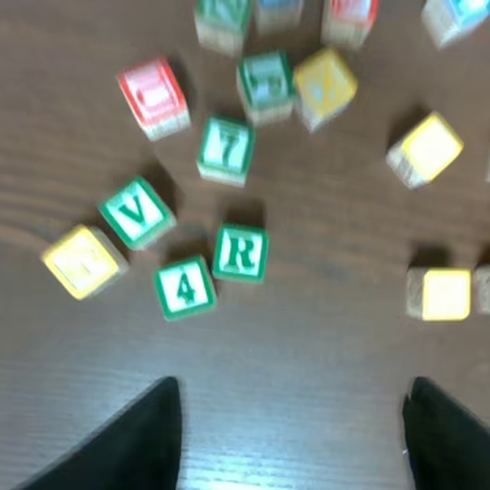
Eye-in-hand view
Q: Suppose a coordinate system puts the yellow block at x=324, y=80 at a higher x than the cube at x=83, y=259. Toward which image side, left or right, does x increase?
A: right
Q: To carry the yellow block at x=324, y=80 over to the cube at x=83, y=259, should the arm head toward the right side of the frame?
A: no
